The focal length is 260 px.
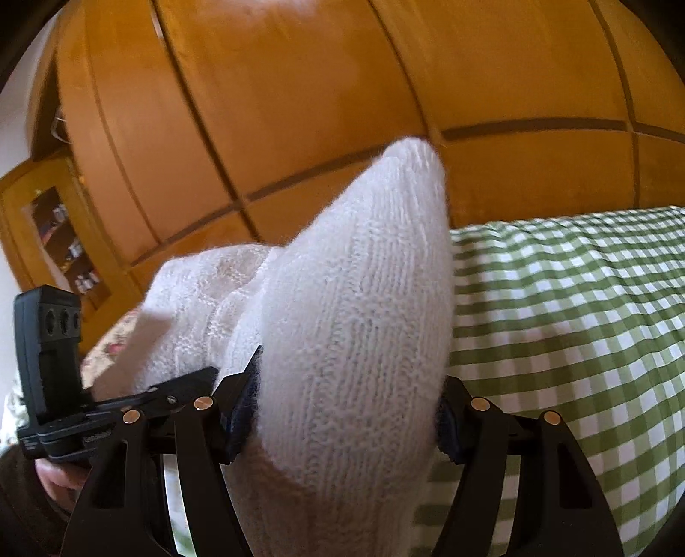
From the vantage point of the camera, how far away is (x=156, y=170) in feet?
1.516

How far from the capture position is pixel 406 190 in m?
0.106

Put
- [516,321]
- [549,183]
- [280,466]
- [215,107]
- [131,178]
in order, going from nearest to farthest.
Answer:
[280,466] < [516,321] < [549,183] < [215,107] < [131,178]

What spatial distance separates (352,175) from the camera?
1.240 feet

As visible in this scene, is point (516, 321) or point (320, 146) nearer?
point (516, 321)

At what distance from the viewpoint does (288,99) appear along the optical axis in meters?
0.320

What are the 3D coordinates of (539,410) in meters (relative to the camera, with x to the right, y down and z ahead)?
(0.127, 0.081, 0.121)

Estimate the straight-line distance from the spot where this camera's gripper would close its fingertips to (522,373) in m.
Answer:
0.131

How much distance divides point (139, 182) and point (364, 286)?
730mm

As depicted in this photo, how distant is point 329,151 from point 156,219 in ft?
1.696

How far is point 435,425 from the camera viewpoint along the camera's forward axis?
7.6 centimetres

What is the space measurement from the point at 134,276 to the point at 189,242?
47.9cm

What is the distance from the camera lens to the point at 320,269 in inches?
3.47

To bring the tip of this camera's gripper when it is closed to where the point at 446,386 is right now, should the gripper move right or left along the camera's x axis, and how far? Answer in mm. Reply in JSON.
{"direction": "right", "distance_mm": 36}

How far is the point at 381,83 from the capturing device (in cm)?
27.6

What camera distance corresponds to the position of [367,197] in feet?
0.345

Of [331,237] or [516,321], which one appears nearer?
[331,237]

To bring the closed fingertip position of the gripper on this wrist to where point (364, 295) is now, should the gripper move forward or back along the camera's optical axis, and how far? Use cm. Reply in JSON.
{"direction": "back", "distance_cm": 5.0}

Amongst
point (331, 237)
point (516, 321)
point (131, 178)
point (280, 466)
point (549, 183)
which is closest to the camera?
point (280, 466)

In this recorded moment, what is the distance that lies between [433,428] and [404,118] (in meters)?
0.361

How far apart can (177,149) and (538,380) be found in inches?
25.90

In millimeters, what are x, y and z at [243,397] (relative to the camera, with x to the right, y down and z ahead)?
(-32, 36, 76)

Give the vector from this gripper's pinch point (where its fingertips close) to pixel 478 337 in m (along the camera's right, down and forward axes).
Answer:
(0.109, 0.005, 0.062)

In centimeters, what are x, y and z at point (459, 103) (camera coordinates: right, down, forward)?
(15.5, -24.2, 26.2)

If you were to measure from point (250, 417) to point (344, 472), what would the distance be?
0.037 m

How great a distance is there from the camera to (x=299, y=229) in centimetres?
46.8
